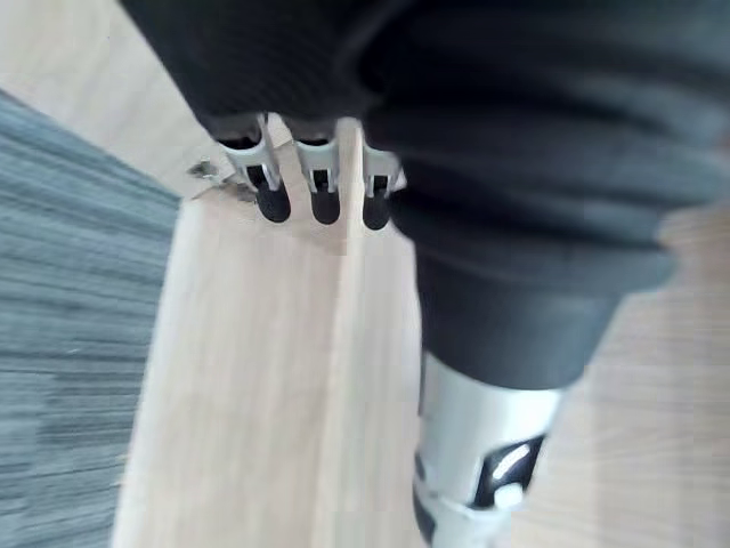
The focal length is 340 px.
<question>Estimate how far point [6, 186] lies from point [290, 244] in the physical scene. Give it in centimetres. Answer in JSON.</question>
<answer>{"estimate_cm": 41.8}</answer>
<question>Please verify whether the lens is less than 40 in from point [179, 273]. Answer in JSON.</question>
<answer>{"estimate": true}</answer>
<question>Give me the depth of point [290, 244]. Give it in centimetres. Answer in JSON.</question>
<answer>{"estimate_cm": 72.1}</answer>
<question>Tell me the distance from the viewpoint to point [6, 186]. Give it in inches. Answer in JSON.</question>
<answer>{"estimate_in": 18.1}</answer>
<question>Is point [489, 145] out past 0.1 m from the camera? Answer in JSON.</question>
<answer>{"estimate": false}</answer>
